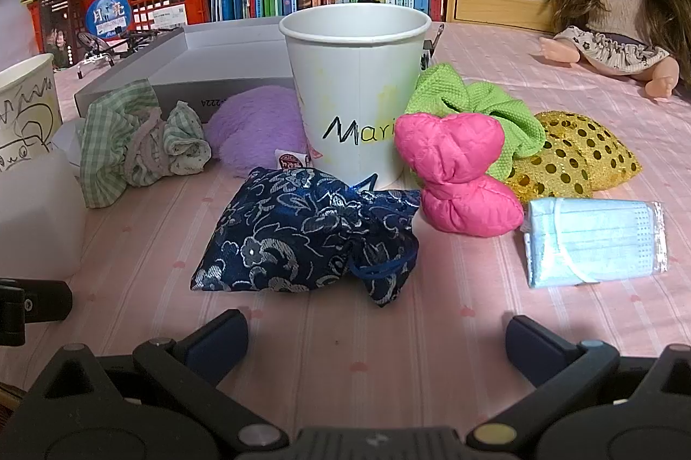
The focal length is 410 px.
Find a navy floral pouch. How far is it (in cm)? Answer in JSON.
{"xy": [307, 240], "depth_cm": 15.0}
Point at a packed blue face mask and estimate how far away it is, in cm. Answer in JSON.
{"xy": [594, 240], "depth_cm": 16.6}
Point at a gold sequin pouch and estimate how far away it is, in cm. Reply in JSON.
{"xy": [572, 159], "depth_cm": 19.2}
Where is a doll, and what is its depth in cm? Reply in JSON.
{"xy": [622, 2], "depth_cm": 38.1}
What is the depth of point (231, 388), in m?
0.13
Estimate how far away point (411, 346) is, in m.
0.15
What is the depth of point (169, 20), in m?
0.51
